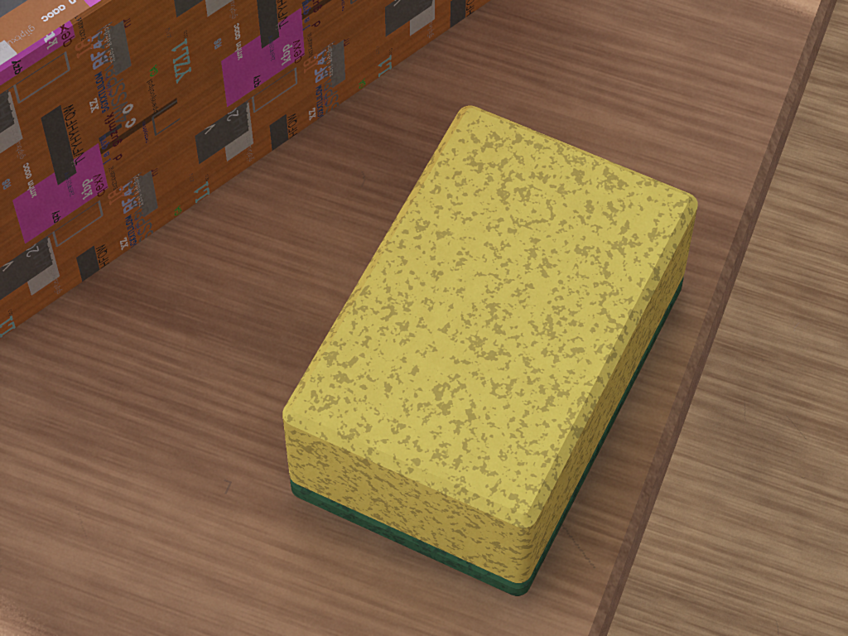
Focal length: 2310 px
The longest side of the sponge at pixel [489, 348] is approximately 9.3 centimeters.
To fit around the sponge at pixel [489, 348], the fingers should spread 6.4 centimeters.
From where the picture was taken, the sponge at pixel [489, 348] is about 47.4 centimeters away.
